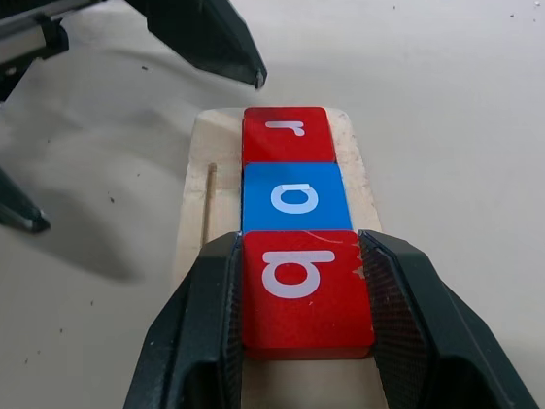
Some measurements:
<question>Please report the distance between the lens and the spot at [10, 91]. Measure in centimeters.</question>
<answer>16.4 cm</answer>
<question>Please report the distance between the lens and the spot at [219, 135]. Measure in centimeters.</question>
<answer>14.1 cm</answer>
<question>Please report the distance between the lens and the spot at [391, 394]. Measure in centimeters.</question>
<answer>7.6 cm</answer>
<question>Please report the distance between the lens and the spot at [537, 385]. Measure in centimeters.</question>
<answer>9.3 cm</answer>
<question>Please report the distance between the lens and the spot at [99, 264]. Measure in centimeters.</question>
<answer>11.1 cm</answer>
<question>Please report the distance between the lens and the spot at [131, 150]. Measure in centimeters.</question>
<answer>14.3 cm</answer>
